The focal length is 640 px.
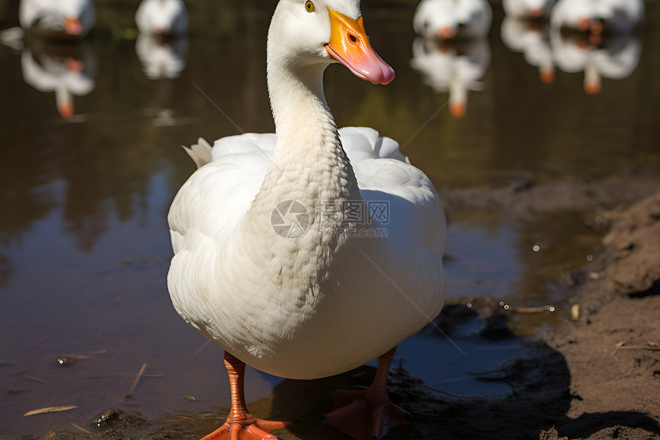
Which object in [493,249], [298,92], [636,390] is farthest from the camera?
[493,249]

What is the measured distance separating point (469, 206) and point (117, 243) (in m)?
2.94

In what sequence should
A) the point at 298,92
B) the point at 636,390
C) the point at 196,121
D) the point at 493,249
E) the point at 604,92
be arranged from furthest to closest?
1. the point at 604,92
2. the point at 196,121
3. the point at 493,249
4. the point at 636,390
5. the point at 298,92

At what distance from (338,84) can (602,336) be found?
722 centimetres

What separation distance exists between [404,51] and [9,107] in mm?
7522

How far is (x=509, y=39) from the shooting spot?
14430mm

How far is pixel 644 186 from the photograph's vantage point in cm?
585

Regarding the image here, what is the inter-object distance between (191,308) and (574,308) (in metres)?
2.45

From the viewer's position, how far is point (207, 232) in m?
2.96

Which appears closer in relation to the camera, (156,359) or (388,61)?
(156,359)

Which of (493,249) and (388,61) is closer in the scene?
(493,249)

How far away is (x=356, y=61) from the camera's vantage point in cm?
225

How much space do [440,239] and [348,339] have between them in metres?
0.98

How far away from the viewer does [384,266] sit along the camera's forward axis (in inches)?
98.8

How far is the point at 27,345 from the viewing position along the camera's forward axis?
3652 mm

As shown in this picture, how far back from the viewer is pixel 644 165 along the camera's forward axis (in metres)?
6.47

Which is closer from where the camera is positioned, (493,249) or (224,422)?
(224,422)

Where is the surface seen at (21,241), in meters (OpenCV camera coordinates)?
(-2.35, 0.16, 4.87)

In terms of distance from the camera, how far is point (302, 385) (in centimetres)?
349

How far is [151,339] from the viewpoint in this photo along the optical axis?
3.79 m

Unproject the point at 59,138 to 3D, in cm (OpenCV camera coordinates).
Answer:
(-305, -92, 720)

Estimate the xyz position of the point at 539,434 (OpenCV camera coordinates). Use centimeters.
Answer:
(93, 95, 283)

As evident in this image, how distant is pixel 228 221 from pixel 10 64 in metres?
9.75
